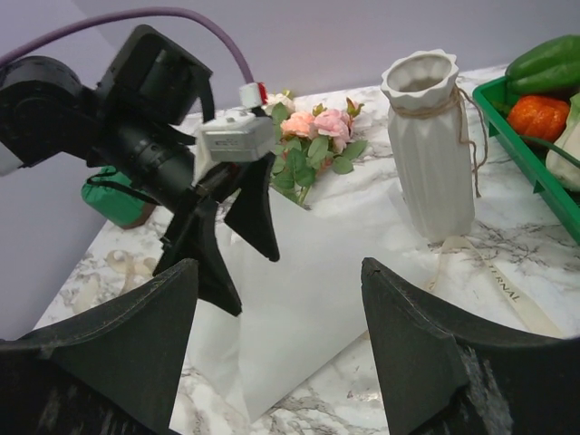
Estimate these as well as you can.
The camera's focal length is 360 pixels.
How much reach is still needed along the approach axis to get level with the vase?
8.0 inches.
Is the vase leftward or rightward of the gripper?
Right.
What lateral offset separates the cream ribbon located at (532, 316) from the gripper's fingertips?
Right 10.6 inches.
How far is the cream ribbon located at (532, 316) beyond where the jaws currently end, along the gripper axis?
3.3 inches.
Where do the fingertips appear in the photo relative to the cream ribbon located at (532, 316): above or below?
Above.
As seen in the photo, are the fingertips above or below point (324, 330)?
Above.
